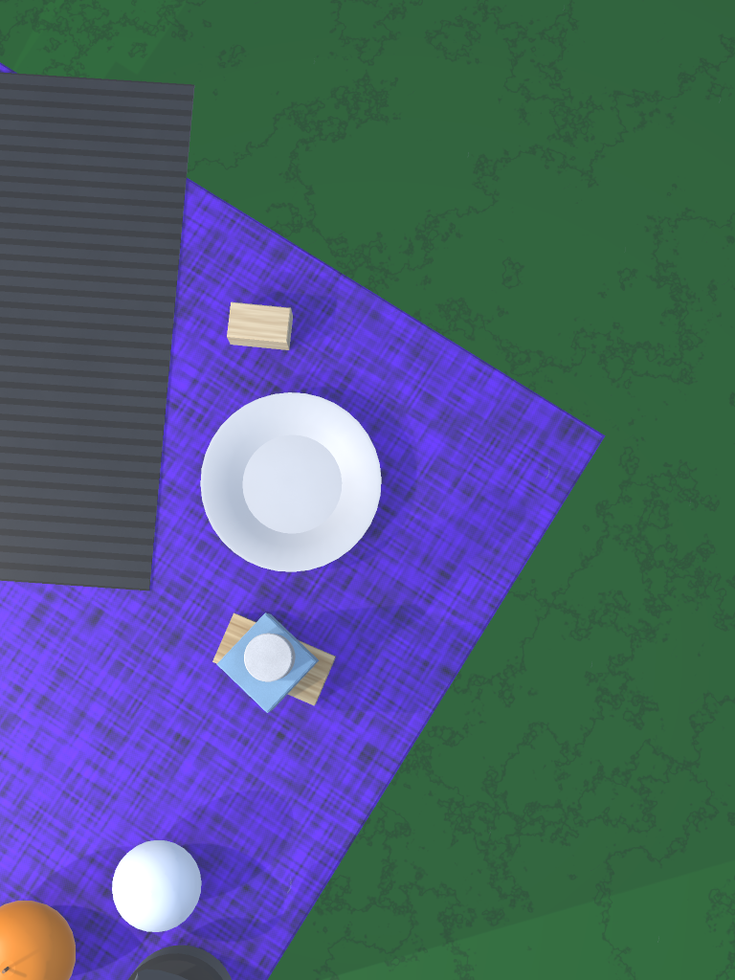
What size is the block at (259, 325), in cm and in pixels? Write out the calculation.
True size ≈ 5.0 cm
Edges: (229, 323), (291, 329)
Size in pixels = √((291 - 229)² + (329 - 323)²) = 62 px
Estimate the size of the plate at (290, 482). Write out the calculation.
True size ≈ 14.3 cm
Edges: (211, 522), (371, 442)
Size in pixels = √((371 - 211)² + (522 - 442)²) = 179 px
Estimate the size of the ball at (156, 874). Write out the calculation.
True size ≈ 6.5 cm
Edges: (156, 840), (156, 931)
Size in pixels = 931 - 840 = 91 px
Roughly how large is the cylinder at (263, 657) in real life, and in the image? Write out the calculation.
True size ≈ 3.5 cm
Edges: (244, 657), (294, 657)
Size in pixels = 294 - 244 = 50 px
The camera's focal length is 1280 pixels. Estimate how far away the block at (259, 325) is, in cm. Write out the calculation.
Depth = focal length · true size / size in pixels = 1280 · 5.0 / 62 = 103.2 cm
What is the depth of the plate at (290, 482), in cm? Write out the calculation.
Depth = focal length · true size / size in pixels = 1280 · 14.3 / 179 = 102.3 cm
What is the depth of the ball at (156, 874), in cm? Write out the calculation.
Depth = focal length · true size / size in pixels = 1280 · 6.5 / 91 = 91.4 cm
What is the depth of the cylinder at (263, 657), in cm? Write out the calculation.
Depth = focal length · true size / size in pixels = 1280 · 3.5 / 50 = 89.6 cm
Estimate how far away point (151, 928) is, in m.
0.949
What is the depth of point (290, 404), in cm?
103.2
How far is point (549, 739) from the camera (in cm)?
184.8
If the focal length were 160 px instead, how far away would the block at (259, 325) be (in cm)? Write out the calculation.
Depth = focal length · true size / size in pixels = 160 · 5.0 / 62 = 12.9 cm
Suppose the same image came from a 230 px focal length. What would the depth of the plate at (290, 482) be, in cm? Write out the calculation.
Depth = focal length · true size / size in pixels = 230 · 14.3 / 179 = 18.4 cm
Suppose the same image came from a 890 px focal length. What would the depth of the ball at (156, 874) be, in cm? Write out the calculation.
Depth = focal length · true size / size in pixels = 890 · 6.5 / 91 = 63.6 cm
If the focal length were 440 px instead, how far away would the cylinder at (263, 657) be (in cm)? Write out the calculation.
Depth = focal length · true size / size in pixels = 440 · 3.5 / 50 = 30.8 cm
